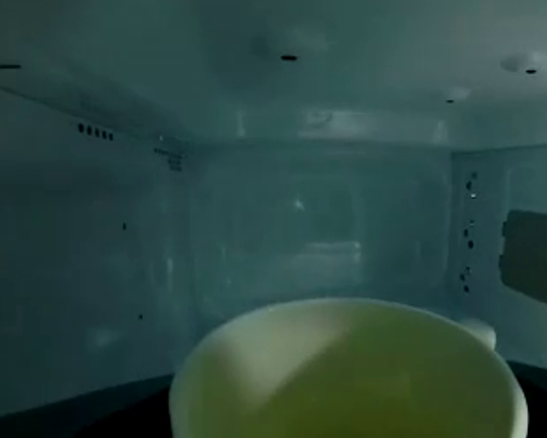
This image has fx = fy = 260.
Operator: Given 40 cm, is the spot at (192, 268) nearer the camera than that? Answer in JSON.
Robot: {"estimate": true}
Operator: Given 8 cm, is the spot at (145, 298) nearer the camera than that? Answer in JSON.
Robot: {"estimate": false}
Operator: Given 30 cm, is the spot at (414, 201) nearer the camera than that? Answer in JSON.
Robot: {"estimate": true}
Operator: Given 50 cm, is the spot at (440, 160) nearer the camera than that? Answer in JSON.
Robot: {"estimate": true}
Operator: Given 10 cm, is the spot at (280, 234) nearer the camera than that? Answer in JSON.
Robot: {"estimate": false}
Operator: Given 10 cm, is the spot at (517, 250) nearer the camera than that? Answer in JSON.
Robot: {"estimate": false}
